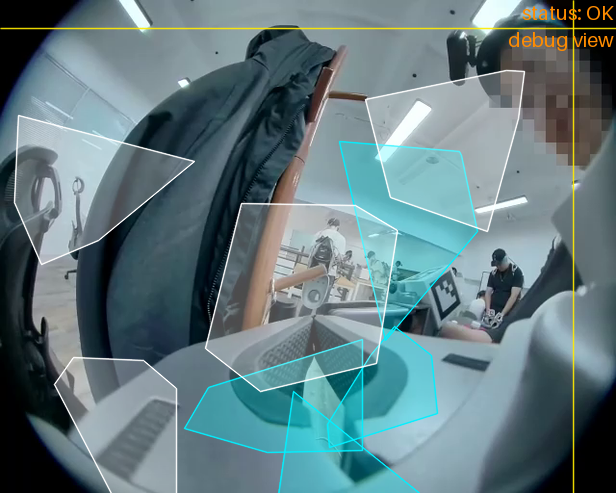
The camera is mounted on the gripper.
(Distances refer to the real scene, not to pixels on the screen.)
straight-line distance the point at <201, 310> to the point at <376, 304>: 0.251 metres
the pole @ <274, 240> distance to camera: 0.201 metres
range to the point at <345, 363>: 0.065 metres
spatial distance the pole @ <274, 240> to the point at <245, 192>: 0.075 metres
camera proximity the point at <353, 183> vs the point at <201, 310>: The point at <201, 310>
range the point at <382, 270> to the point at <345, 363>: 4.002 metres
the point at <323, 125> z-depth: 2.489 metres
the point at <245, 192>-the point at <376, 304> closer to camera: The point at <245, 192>
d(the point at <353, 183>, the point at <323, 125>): 1.447 metres
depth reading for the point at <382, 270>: 3.541 metres
